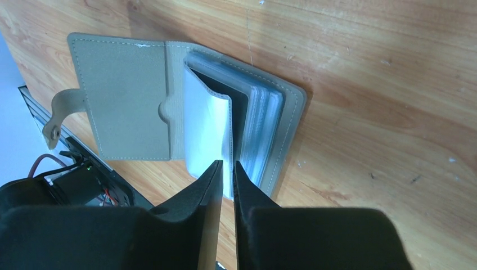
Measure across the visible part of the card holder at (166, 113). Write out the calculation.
Physical size: about 14.5 cm
Edges: (79, 83), (290, 142)
Size in the image = sqrt((290 - 79)^2 + (142 - 83)^2) = 219 px
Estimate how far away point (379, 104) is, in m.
0.108
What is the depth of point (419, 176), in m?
0.112
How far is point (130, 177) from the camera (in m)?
0.362
